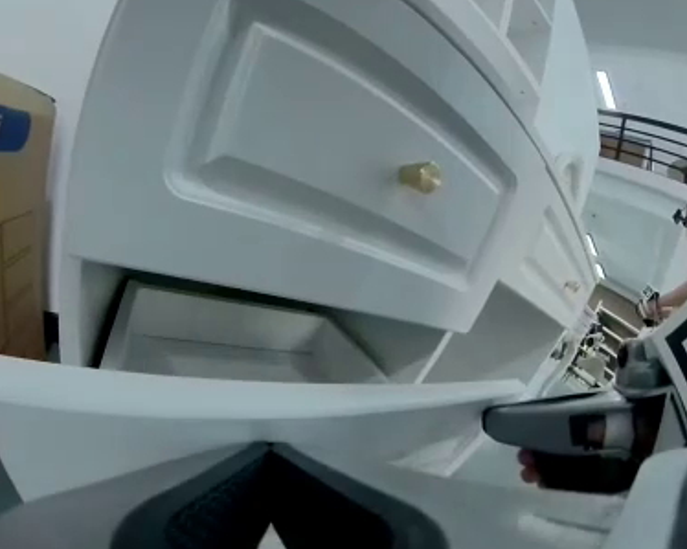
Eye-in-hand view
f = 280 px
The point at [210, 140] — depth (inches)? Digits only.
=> 4.8
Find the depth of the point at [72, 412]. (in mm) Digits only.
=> 60
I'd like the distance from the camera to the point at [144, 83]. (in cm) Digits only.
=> 9.4
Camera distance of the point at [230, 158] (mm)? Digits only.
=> 130
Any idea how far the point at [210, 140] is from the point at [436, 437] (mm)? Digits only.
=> 225
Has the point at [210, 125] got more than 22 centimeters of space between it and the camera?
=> no
